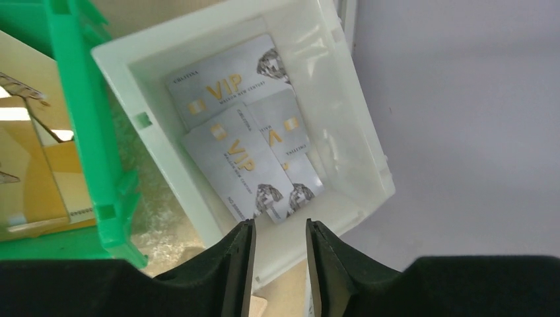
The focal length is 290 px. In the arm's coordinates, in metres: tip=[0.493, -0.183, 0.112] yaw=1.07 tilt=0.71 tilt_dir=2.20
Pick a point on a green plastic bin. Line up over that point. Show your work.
Green plastic bin: pixel (57, 26)
Spot straight below the gripper: (242, 195)
Offset right in the image ≈ -0.091 m
Offset up in the image ≈ 0.094 m
Image right, in the arm's axes = (cos(yaw), sin(yaw)) = (cos(1.07), sin(1.07)) = (0.480, 0.877)
Image up, in the arm's axes = (-sin(yaw), cos(yaw)) = (-0.877, 0.480)
Move = offset right × image right + offset up × image up = -0.091 × (0.480, 0.877) + 0.094 × (-0.877, 0.480) = (-0.126, -0.035) m
Target = tip + move = (0.493, -0.183) + (-0.126, -0.035) = (0.367, -0.218) m
Length of the move = √((-0.126)² + (-0.035)²) = 0.131 m
Already lined up (within 0.02 m)? 0.131 ≥ 0.02, so no
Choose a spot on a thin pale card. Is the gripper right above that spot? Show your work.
Thin pale card: pixel (226, 146)
Spot straight below the gripper: (242, 195)
Offset right in the image ≈ -0.012 m
Offset up in the image ≈ 0.039 m
Image right, in the arm's axes = (cos(yaw), sin(yaw)) = (cos(1.07), sin(1.07)) = (0.480, 0.877)
Image up, in the arm's axes = (-sin(yaw), cos(yaw)) = (-0.877, 0.480)
Move = offset right × image right + offset up × image up = -0.012 × (0.480, 0.877) + 0.039 × (-0.877, 0.480) = (-0.040, 0.008) m
Target = tip + move = (0.493, -0.183) + (-0.040, 0.008) = (0.453, -0.175) m
Length of the move = √((-0.040)² + 0.008²) = 0.041 m
Lined up (within 0.02 m)? 0.041 ≥ 0.02, so no
